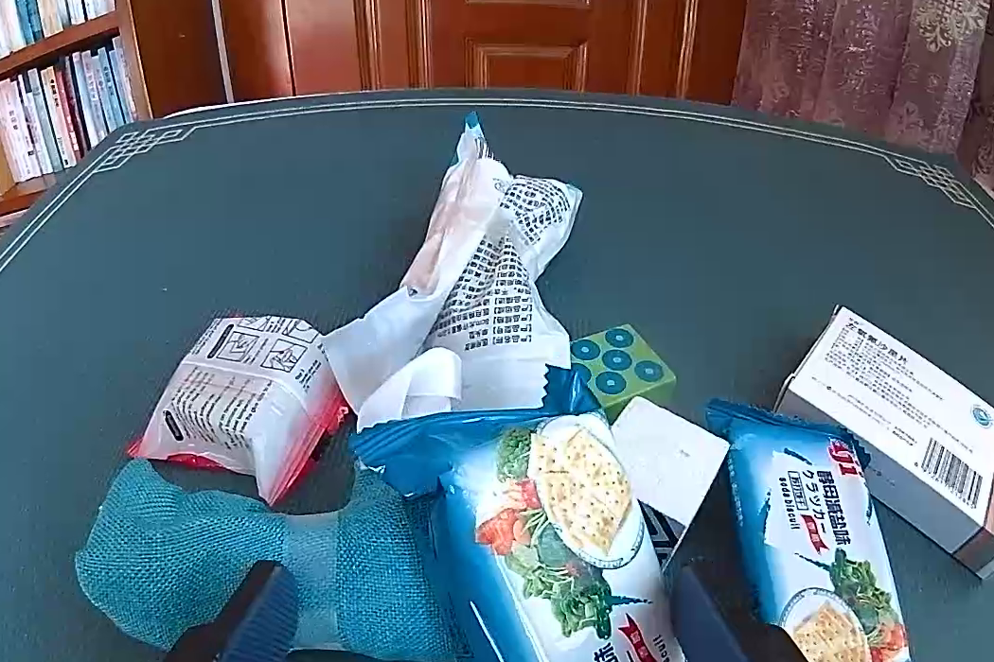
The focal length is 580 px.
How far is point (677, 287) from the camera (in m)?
0.234
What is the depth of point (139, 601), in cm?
10.6
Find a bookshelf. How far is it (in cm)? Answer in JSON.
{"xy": [161, 20], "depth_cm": 60.0}
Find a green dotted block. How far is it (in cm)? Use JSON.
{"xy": [624, 370], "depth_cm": 18.2}
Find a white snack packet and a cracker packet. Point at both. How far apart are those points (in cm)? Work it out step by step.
White snack packet: pixel (250, 399), depth ≈ 15.7 cm
Cracker packet: pixel (544, 579), depth ≈ 10.3 cm
Difference in the image plane ≈ 8.5 cm
Depth difference = 15.7 - 10.3 = 5.4 cm
Distance = sqrt(difference in the image plane^2 + depth difference^2) = sqrt(8.5^2 + 5.4^2) = 10.1 cm
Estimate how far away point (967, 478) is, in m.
0.143
